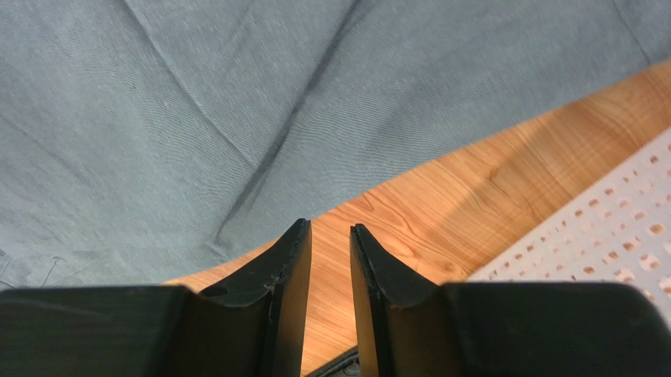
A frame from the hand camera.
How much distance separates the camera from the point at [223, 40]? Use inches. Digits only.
6.7
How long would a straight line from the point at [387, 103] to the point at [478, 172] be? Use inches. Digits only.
2.9
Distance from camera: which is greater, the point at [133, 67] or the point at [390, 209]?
point at [390, 209]
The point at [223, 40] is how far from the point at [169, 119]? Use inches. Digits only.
2.3
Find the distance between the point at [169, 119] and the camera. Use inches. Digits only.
7.7
